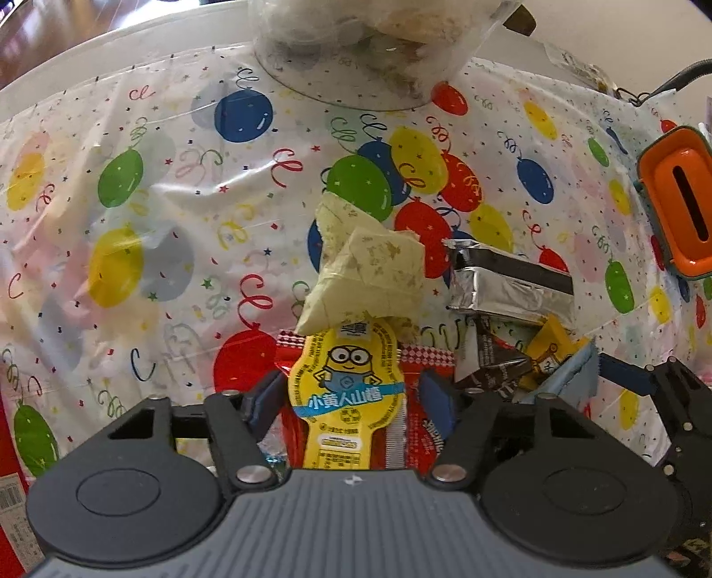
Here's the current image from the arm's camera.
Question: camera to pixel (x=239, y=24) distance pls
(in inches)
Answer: Approx. 8.9 in.

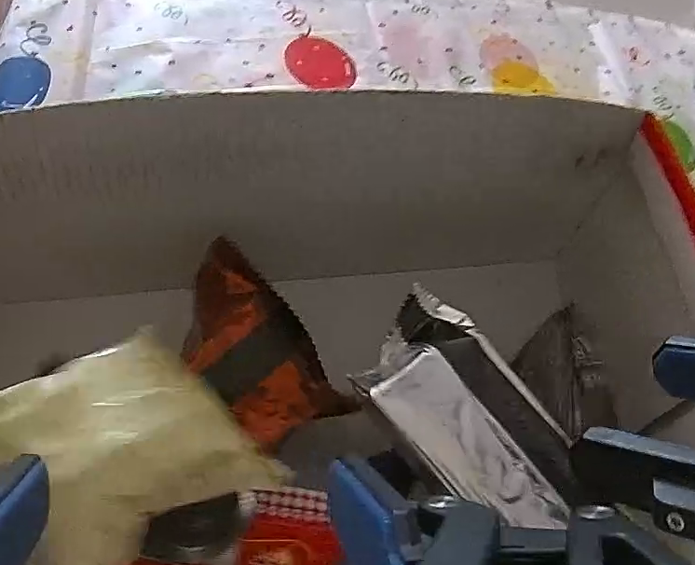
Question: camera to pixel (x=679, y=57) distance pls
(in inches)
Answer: Approx. 18.6 in.

